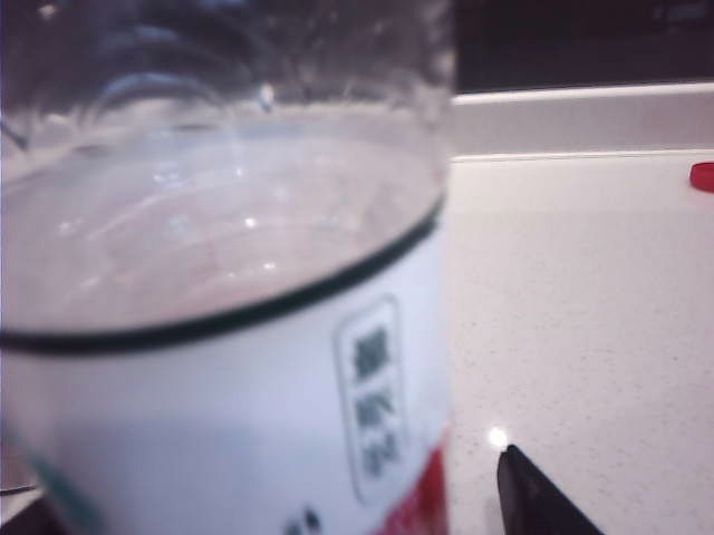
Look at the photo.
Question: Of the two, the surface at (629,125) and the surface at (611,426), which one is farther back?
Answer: surface at (629,125)

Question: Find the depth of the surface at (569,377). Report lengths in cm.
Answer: 21.7

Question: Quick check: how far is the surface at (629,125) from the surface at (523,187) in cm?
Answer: 12.2

